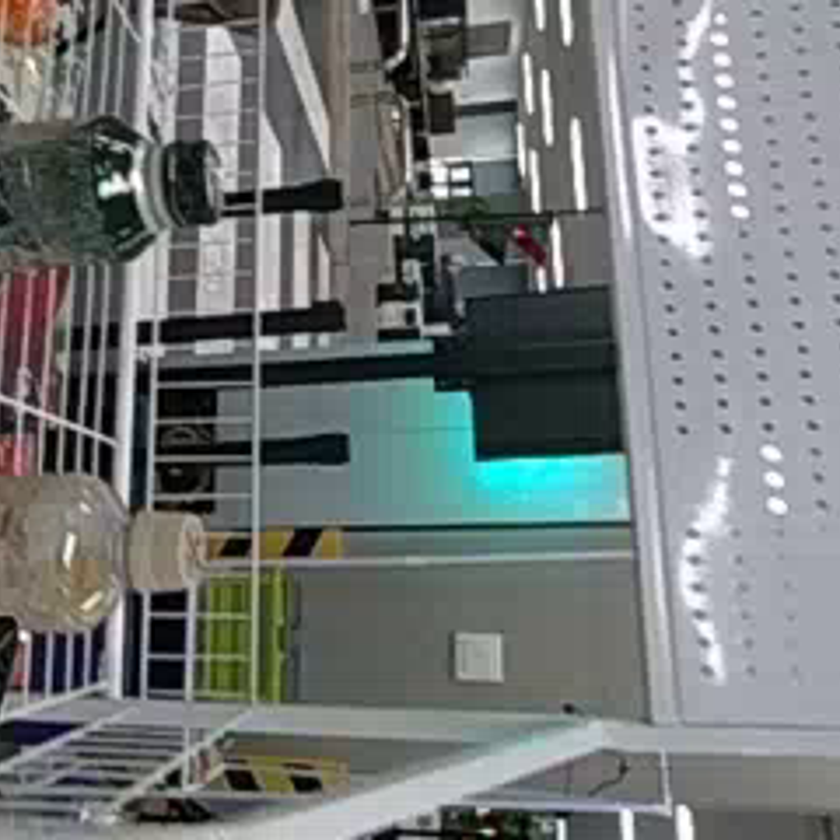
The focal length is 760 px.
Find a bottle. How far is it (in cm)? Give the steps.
Pixel: (103, 187)
Endpoints: (64, 123), (74, 259)
Size in pixels = sqrt((74 - 64)**2 + (259 - 123)**2) = 136 px
Actual size ~ 6.0 cm
Depth = focal length * actual size / size in pixels = 760 * 6.0 / 136 = 33.5 cm
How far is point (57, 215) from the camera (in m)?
0.328
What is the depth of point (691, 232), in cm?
48.7
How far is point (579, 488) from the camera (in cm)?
199.3
